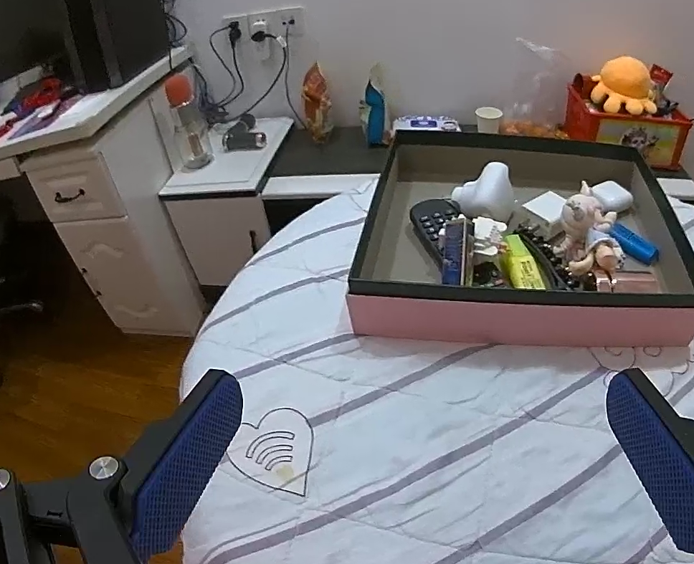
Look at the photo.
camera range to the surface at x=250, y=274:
16.4 inches
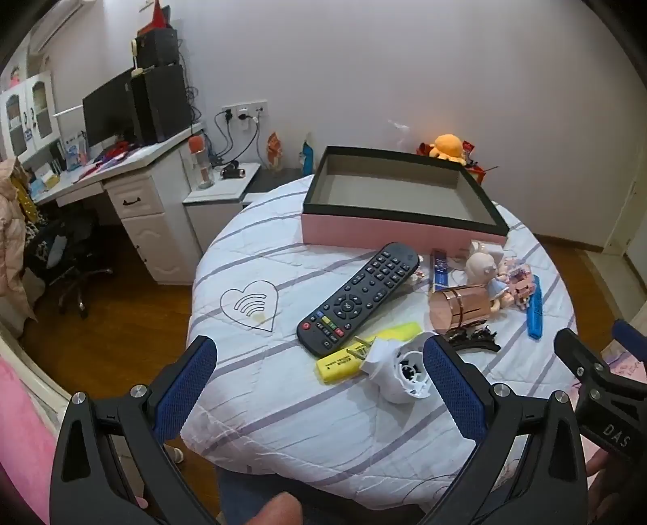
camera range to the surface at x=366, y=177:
18.4 inches
